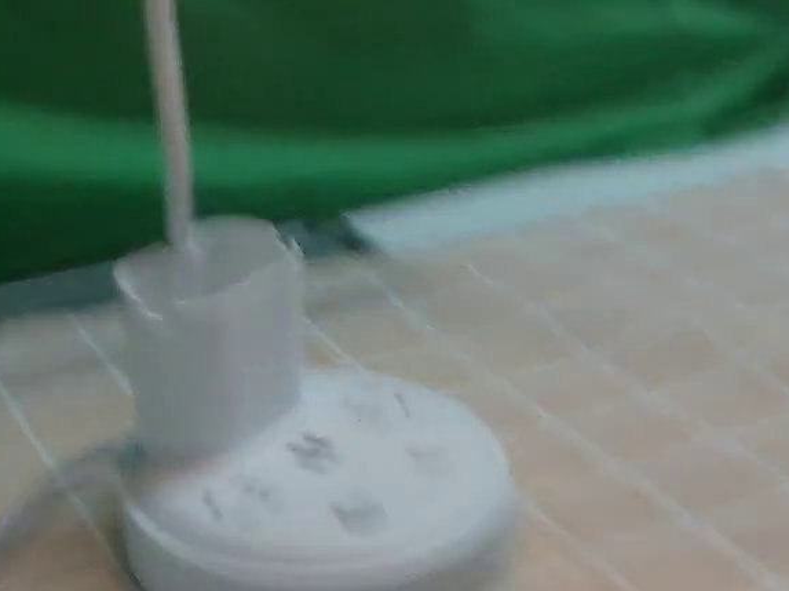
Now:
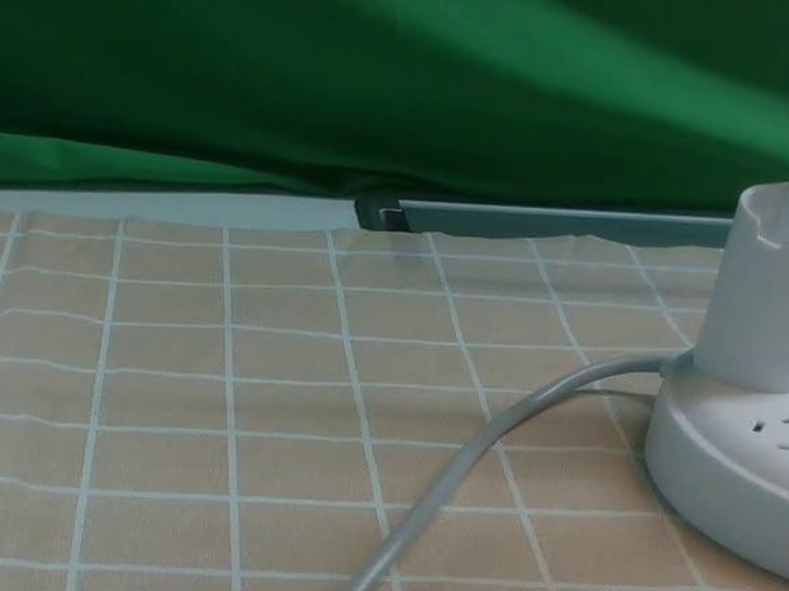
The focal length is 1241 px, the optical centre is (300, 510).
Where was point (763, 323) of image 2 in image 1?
[185, 403]
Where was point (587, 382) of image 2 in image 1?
[49, 489]
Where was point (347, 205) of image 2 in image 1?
out of view
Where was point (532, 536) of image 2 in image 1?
out of view
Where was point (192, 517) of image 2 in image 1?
out of view
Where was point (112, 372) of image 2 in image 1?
out of view
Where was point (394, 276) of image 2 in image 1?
out of view
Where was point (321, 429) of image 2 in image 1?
out of view
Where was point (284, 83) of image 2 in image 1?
out of view
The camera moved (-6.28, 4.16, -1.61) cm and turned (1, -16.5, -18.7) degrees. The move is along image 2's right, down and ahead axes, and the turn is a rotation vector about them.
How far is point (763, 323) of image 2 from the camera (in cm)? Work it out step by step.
Match in image 1: (185, 403)
Lens distortion: small
Without the rotation = (185, 403) rotated by (-1, 16.5, 18.7) degrees = (577, 450)
Parallax in x = 577 - 763 = -186 px
Pixels from centre = 577 - 300 = 277 px
Depth = (focal length × move right - pixels from centre × move ahead) / parallax = (1241 × (-6.28) - 277 × (-1.61)) / (-186) = (-7793.48 - (-445.97)) / (-186) = -7347.51 / (-186) = 39.5 cm
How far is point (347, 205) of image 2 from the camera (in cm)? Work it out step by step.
Match in image 1: out of view, so can't triangulate
Depth ≈ 60.1 cm
